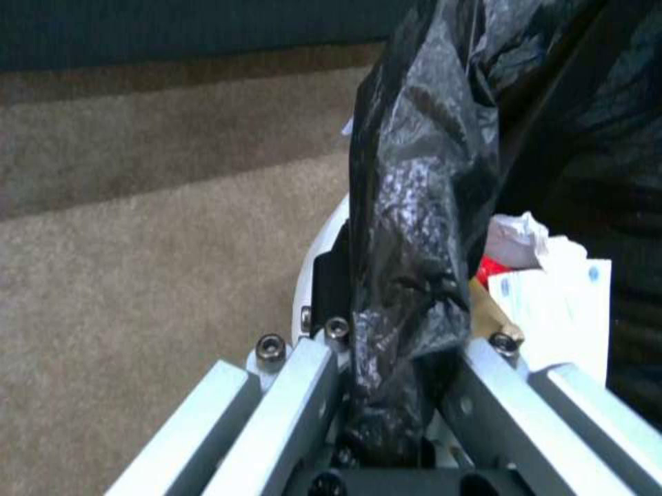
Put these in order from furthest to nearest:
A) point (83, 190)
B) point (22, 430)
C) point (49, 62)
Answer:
1. point (83, 190)
2. point (22, 430)
3. point (49, 62)

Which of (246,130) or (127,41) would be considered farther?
(246,130)

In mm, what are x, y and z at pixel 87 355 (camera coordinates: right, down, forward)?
(-264, 90, 366)

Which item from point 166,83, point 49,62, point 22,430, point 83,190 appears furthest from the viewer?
point 166,83

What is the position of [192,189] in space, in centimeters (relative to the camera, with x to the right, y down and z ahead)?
(-18.4, -5.7, 45.2)

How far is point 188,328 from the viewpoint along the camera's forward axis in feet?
1.32

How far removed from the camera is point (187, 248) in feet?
1.41

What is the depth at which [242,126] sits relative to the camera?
501 millimetres

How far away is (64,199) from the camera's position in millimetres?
404

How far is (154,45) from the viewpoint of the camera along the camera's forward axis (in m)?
0.27

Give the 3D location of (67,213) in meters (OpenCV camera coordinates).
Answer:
(-0.313, -0.029, 0.401)

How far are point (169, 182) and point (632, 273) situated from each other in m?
0.47

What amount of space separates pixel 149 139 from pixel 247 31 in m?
0.24

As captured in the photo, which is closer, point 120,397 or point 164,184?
point 120,397

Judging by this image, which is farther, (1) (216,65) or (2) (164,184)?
(1) (216,65)

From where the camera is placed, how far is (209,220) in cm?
44.7

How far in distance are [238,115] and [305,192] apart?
0.13 meters

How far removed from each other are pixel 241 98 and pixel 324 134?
134mm

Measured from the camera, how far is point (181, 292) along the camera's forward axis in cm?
41.2

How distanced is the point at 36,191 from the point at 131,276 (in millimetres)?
136

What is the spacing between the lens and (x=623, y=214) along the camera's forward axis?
0.672 ft

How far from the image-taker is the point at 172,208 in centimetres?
43.7

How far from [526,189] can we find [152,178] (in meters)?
0.43
